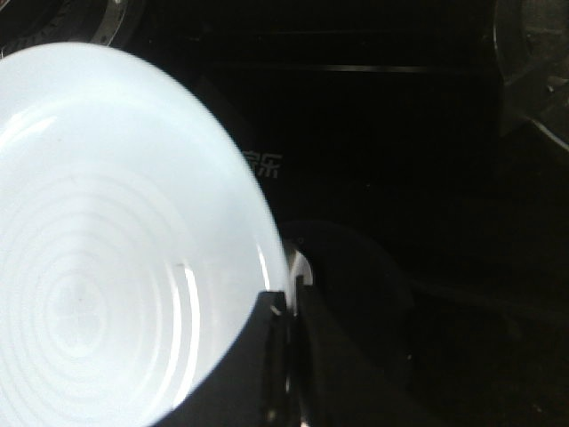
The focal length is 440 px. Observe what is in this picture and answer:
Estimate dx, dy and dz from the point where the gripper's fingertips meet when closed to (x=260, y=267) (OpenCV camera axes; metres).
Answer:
(-0.009, -0.014, 0.009)

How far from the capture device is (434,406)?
20.0 centimetres

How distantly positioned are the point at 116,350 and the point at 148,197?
4.9cm

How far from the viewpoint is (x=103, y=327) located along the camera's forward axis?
141mm

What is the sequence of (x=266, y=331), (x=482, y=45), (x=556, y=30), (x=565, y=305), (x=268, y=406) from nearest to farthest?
(x=268, y=406)
(x=266, y=331)
(x=565, y=305)
(x=556, y=30)
(x=482, y=45)

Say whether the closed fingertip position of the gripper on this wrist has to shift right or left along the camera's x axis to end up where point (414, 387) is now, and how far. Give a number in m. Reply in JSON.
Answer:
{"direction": "right", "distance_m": 0.059}

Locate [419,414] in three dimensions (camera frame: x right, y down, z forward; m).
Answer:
(0.020, 0.030, 0.063)

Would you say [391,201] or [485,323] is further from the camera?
[391,201]

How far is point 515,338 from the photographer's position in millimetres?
194

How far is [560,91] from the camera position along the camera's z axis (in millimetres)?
202

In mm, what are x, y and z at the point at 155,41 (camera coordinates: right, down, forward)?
(-95, -122, 332)

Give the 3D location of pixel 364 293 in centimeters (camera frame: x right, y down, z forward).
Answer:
(4.2, 4.6, 22.4)

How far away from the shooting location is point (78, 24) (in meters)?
0.340

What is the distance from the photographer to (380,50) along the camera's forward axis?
0.255m

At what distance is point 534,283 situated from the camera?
19.7 centimetres

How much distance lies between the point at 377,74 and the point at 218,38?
120 mm

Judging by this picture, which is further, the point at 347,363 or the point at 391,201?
the point at 391,201

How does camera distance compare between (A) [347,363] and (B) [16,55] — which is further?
(B) [16,55]

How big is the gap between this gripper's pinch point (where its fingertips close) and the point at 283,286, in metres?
0.010

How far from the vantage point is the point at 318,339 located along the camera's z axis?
0.085 meters

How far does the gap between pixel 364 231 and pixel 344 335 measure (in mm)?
148

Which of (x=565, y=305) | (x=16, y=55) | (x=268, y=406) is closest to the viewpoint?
(x=268, y=406)

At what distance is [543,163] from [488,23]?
8.3 cm

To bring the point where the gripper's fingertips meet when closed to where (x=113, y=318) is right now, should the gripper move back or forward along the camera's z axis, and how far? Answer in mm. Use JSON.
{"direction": "forward", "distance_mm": 23}

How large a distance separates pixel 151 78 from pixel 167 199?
0.037 metres

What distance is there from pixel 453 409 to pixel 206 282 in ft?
0.445

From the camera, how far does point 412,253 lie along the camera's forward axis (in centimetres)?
22.0
